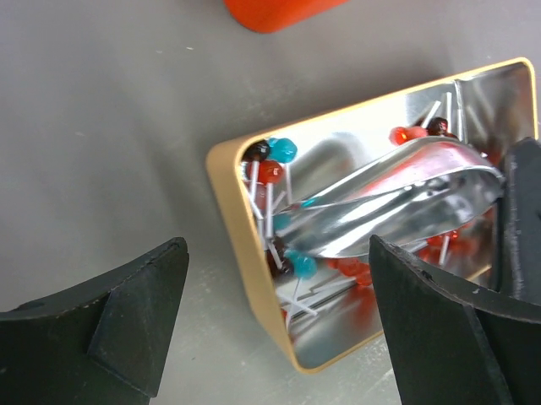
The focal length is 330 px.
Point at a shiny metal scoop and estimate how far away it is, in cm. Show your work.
Pixel: (423, 190)
Edge pixels: (307, 254), (481, 158)
Size in pixels = sqrt((481 - 307)**2 + (254 - 158)**2) = 199 px
Actual size ~ 9.5 cm
Depth = focal length * actual size / size in pixels = 330 * 9.5 / 199 = 15.8 cm
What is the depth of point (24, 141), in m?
0.139
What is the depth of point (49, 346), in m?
0.061
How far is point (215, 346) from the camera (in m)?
0.188
